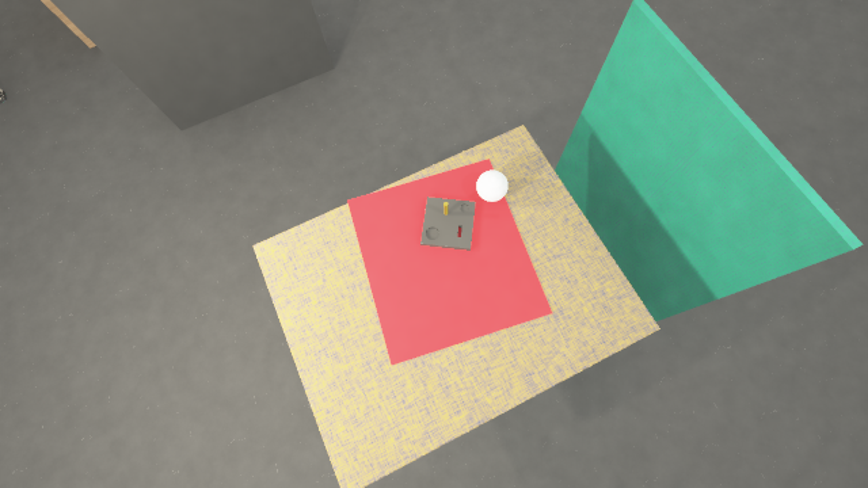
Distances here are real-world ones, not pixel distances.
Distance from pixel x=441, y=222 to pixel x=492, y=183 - 149 mm
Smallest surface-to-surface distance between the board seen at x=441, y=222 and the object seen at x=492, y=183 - 16 mm
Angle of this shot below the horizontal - 70°
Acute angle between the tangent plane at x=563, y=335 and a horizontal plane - 0°
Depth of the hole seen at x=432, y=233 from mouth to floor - 6 mm
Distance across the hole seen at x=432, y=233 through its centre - 32 mm
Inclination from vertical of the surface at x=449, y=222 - 90°
